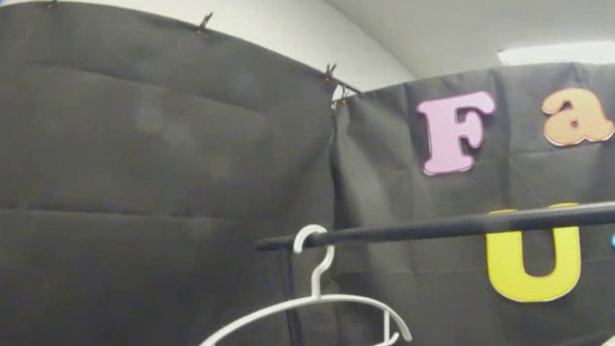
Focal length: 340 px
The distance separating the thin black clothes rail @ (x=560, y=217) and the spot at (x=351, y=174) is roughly 107.5cm.
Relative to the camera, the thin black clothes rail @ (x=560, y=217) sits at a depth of 19.8cm.
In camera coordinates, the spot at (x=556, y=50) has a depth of 233.9cm.
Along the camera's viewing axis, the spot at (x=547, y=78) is 95.1cm out.
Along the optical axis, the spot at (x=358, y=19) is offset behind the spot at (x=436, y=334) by 192.3cm.
